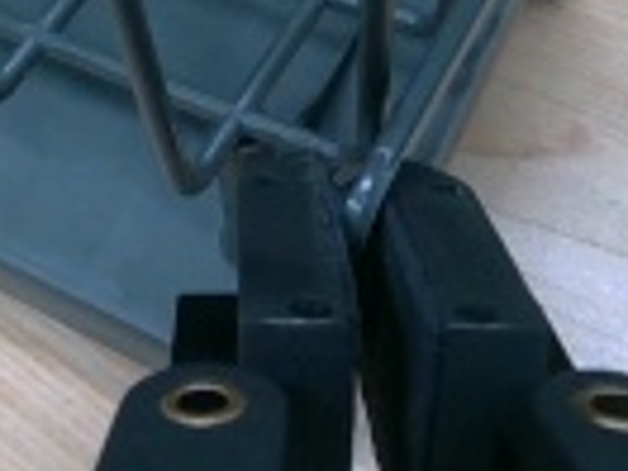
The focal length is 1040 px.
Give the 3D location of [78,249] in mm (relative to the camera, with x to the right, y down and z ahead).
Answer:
(-32, 2, 139)

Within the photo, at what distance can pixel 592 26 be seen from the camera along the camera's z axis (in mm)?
177

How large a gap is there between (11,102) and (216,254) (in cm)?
4.5

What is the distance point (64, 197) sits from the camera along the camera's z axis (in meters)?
0.144

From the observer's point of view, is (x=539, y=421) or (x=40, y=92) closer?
(x=539, y=421)

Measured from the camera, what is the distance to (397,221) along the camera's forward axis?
0.312ft

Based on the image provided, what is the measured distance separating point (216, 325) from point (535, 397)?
30 mm

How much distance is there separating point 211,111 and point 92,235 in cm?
2.3

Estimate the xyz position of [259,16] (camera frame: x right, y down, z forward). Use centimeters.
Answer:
(-0.9, -3.4, 16.1)

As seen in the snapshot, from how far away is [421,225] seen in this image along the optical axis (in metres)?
0.094

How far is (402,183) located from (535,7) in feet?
0.291

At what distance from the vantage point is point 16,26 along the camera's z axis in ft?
0.489

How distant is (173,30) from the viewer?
0.533 feet

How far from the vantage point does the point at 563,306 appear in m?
0.154

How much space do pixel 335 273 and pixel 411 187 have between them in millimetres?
21

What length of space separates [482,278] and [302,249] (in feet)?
0.050

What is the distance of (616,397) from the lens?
0.246 feet

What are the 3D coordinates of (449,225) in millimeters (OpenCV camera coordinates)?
(12, -1, 94)

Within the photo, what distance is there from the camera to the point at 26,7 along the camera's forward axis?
0.163 m
